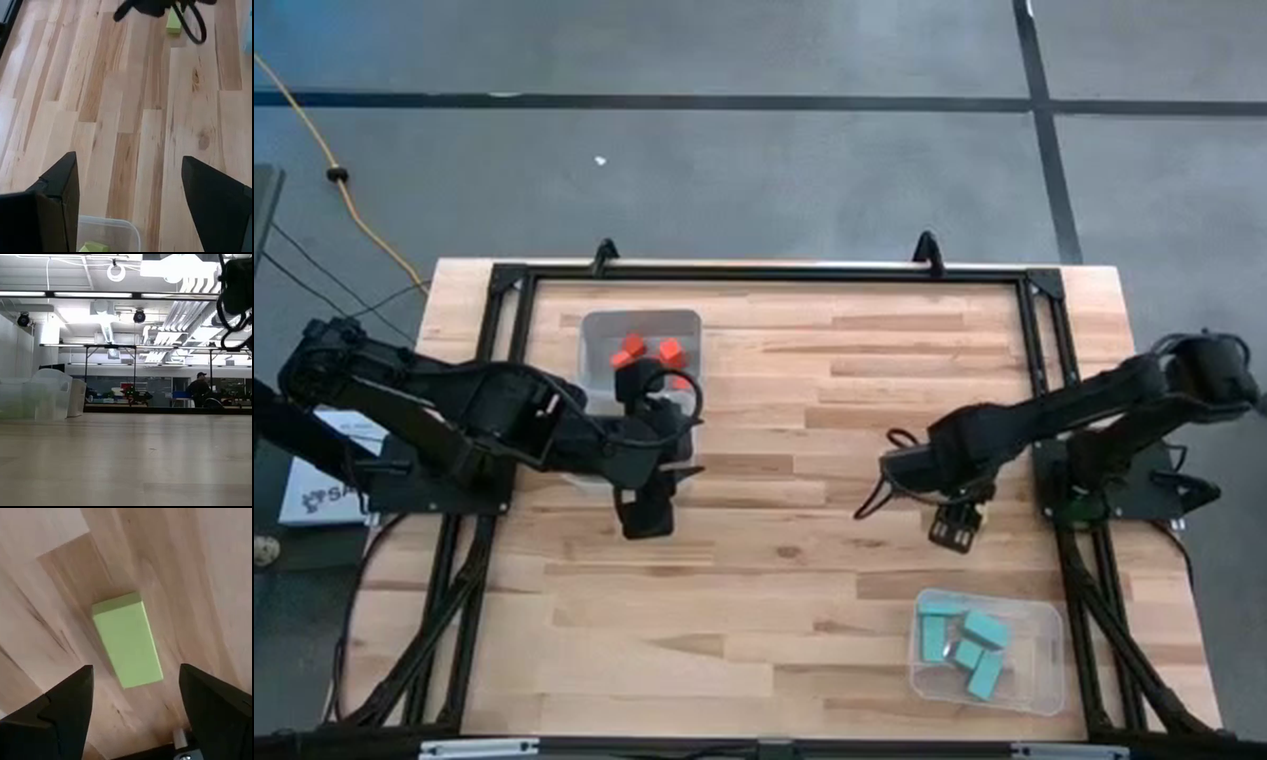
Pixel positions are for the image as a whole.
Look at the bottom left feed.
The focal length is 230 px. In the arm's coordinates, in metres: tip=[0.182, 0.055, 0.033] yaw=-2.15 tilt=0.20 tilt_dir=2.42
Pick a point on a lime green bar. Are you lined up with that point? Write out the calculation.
Lime green bar: pixel (127, 639)
Spot straight below the gripper: (137, 639)
Gap right in the picture ≈ -0.006 m
Gap up in the picture ≈ 0.000 m
Picture right, in the arm's axes = (cos(yaw), sin(yaw)) = (cos(-2.15), sin(-2.15)) = (-0.547, -0.837)
Picture up, in the arm's axes = (-sin(yaw), cos(yaw)) = (0.837, -0.547)
Move = gap right · picture right + gap up · picture up = -0.006 · (-0.547, -0.837) + 0.000 · (0.837, -0.547) = (0.003, 0.005) m
Target = tip + move = (0.182, 0.055) + (0.003, 0.005) = (0.185, 0.060) m
Length of the move = √(0.003² + 0.005²) = 0.006 m
Lined up (within 0.02 m)? 0.006 < 0.02, so yes
